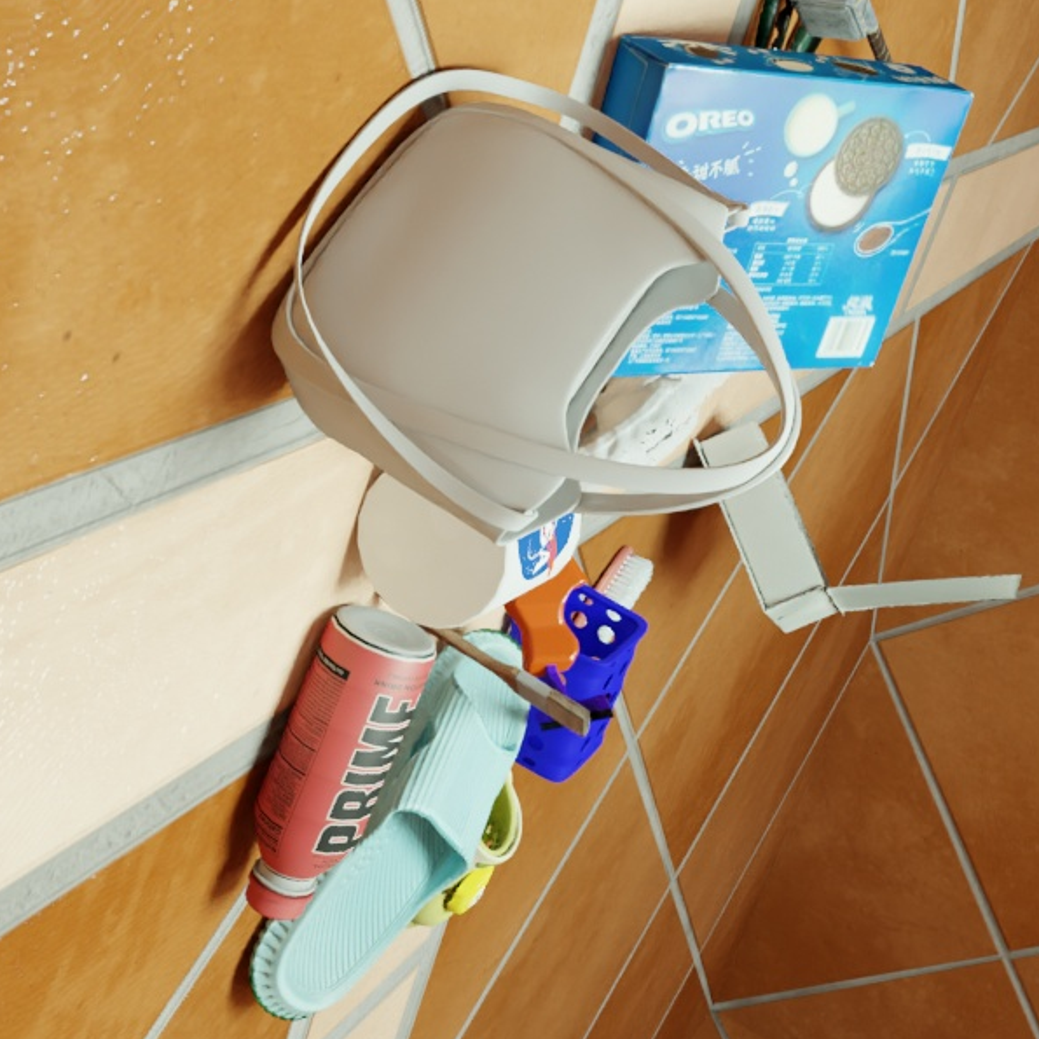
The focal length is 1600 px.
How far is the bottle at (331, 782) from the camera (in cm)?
88.7
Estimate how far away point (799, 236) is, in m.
0.945
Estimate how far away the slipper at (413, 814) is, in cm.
102.3
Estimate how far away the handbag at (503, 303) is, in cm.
69.6
